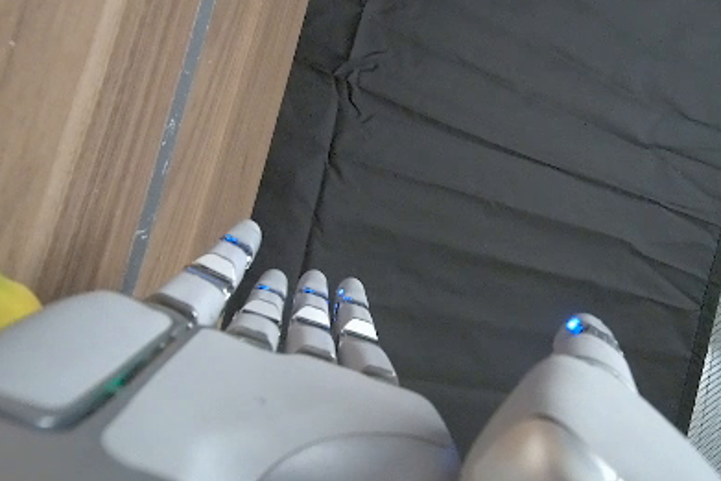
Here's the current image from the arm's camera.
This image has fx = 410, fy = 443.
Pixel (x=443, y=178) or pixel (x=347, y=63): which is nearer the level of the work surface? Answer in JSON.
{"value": "pixel (x=347, y=63)"}
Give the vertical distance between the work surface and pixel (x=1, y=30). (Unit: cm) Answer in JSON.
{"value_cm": 0.0}
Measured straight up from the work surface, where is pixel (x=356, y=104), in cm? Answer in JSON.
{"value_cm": 8.5}
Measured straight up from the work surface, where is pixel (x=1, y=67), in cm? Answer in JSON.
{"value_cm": 0.0}
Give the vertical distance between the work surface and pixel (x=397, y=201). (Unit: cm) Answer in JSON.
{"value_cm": 18.3}
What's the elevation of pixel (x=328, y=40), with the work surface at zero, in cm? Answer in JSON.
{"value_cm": 2.2}
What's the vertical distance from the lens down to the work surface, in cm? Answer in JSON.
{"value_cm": 11.4}
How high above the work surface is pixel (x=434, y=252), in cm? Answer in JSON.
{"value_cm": 26.2}
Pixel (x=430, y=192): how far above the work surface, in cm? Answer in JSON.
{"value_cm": 23.1}
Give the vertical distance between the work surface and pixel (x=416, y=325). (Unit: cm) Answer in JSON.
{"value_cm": 26.0}
